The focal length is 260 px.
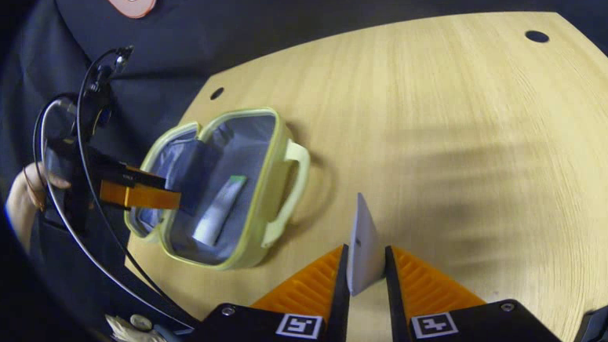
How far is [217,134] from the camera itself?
0.49 m

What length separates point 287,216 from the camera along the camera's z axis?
1.045ft

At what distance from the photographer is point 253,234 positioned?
0.31m

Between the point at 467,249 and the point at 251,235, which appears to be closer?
the point at 467,249

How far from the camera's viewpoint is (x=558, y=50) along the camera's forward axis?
0.24m

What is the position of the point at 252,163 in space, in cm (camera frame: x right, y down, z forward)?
(-9.2, -1.3, 44.1)

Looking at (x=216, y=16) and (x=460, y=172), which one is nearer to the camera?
(x=460, y=172)

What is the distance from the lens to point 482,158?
26.6 cm

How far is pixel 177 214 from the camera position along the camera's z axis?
406 mm

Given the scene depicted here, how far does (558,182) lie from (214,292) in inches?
21.49

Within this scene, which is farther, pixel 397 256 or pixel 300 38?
pixel 300 38

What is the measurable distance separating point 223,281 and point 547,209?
480 mm

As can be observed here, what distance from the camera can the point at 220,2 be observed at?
1.558 ft

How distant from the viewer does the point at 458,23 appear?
0.39 m

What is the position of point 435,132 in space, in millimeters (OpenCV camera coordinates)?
(185, -59, 318)

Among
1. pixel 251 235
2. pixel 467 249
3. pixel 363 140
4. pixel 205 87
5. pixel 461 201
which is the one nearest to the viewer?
pixel 467 249

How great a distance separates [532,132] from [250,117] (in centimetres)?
45.4

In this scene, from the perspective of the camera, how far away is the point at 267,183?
331mm

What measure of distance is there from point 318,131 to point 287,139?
0.236 feet

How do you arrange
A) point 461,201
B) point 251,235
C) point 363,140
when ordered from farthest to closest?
point 363,140
point 251,235
point 461,201

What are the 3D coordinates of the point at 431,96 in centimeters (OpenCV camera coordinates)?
(20.2, -13.5, 35.0)

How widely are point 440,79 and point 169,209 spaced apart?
0.54 metres

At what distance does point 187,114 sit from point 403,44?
687 millimetres
